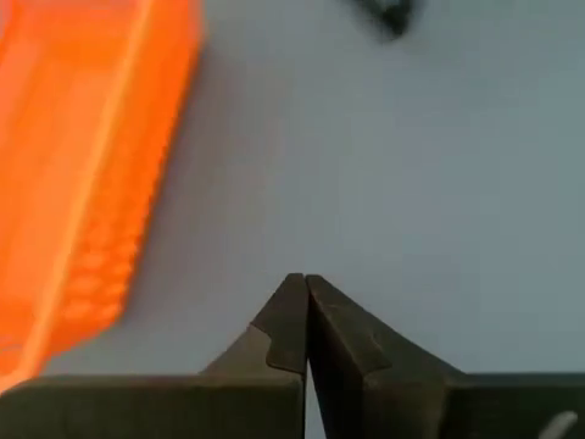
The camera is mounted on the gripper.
What's the approach distance from the fingertips to the red basket near <21, 194>? Reply in plain English. The red basket near <21, 194>: 6.2 cm.
Lining up with the red basket near <21, 194> — what's the left/right and up/down move for the gripper? Reply in plain English. Approximately 11.4 cm left and 1.0 cm up.
